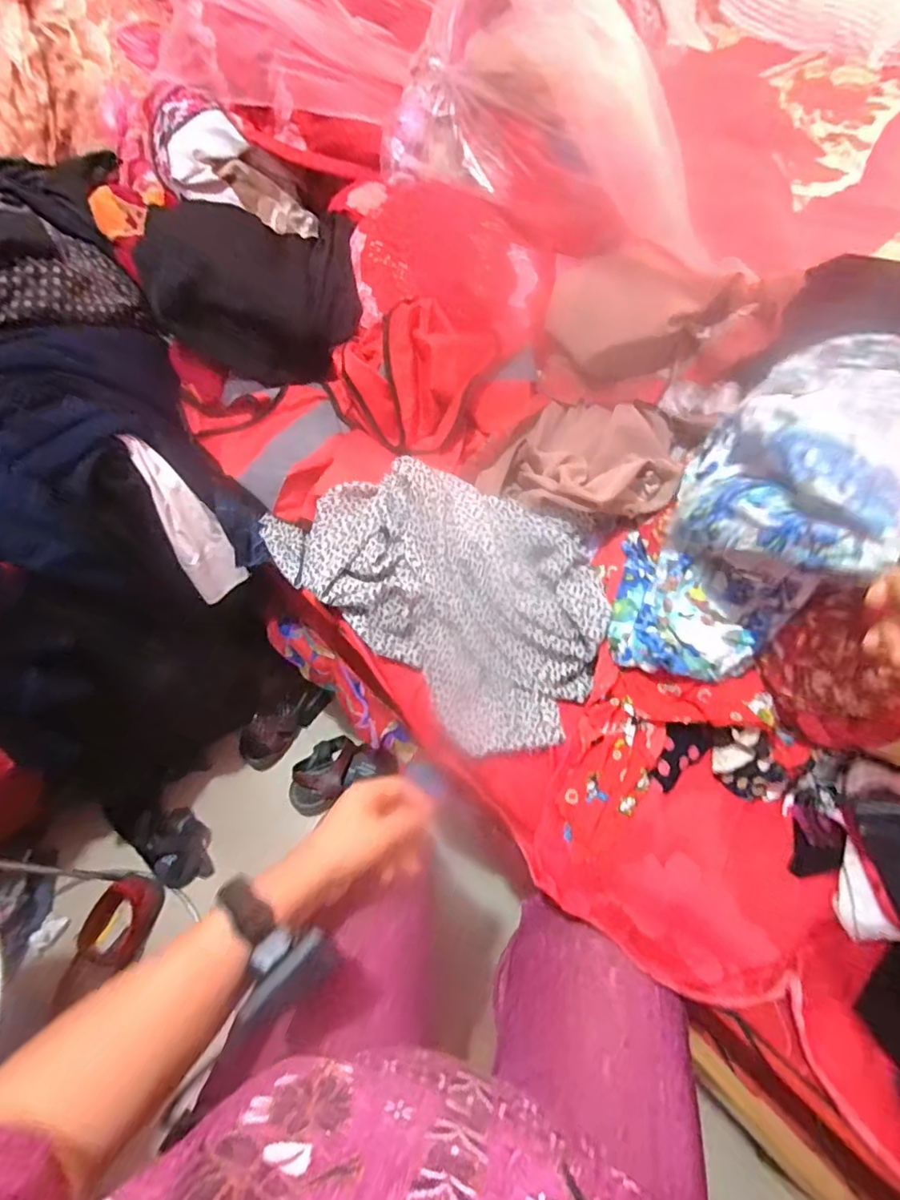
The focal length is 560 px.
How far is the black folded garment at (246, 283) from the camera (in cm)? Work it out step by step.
Edge pixels: (143, 293), (358, 293)
True size ~ 26.0 cm
Size in pixels = 358 - 143 = 215 px
Distance = focal length * true size / size in pixels = 560 * 26.0 / 215 = 67.7 cm
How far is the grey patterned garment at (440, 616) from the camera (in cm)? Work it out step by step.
Edge pixels: (317, 501), (562, 740)
True size ~ 36.4 cm
Size in pixels = sqrt((562 - 317)**2 + (740 - 501)**2) = 342 px
Distance = focal length * true size / size in pixels = 560 * 36.4 / 342 = 59.6 cm
